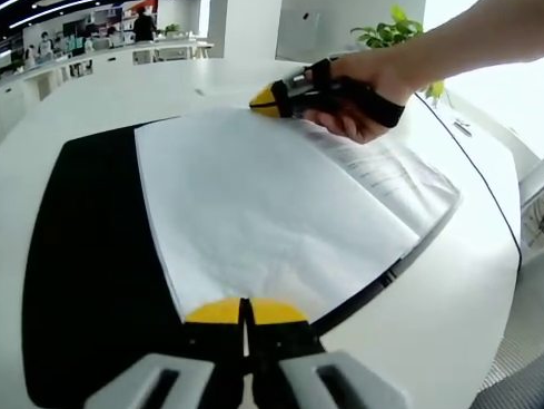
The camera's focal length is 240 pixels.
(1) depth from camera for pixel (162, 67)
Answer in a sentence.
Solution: The range from the camera to pixel (162, 67) is 0.66 metres.
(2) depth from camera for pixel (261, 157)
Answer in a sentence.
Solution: The range from the camera to pixel (261, 157) is 0.24 metres.
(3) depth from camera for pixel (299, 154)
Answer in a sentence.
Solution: The range from the camera to pixel (299, 154) is 0.25 metres.
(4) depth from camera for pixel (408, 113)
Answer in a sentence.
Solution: The range from the camera to pixel (408, 113) is 0.61 metres.
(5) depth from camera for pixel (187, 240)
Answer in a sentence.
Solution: The range from the camera to pixel (187, 240) is 0.15 metres.
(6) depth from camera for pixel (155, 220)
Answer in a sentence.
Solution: The range from the camera to pixel (155, 220) is 0.16 metres.
